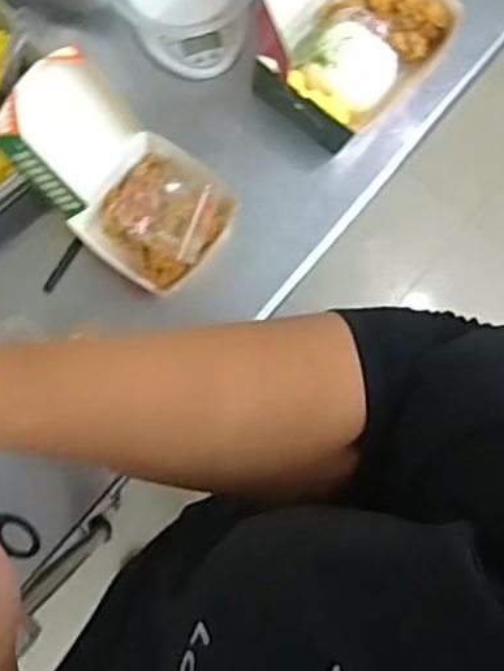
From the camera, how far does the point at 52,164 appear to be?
570 mm

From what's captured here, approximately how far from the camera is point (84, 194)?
60.3 cm

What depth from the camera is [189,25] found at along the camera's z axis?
693 millimetres

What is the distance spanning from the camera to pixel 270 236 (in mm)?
719

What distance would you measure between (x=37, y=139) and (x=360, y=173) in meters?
0.318

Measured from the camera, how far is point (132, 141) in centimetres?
63.9

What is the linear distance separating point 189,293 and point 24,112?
24.4 centimetres

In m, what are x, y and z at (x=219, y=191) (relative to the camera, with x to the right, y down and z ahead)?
(-0.029, -0.128, 0.647)

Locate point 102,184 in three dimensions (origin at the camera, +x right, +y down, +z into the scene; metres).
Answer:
(-0.129, -0.131, 0.620)

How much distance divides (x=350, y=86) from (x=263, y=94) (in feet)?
0.287

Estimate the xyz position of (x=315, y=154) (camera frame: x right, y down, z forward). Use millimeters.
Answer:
(61, -178, 717)

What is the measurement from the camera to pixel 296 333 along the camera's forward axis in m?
0.373

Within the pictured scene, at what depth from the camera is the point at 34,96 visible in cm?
54.6

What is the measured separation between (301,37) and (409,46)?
0.104 metres

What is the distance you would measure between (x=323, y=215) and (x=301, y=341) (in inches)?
14.72

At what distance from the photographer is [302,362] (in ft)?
1.219

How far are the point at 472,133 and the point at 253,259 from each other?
1.459 meters

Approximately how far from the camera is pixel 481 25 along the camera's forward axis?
740 millimetres
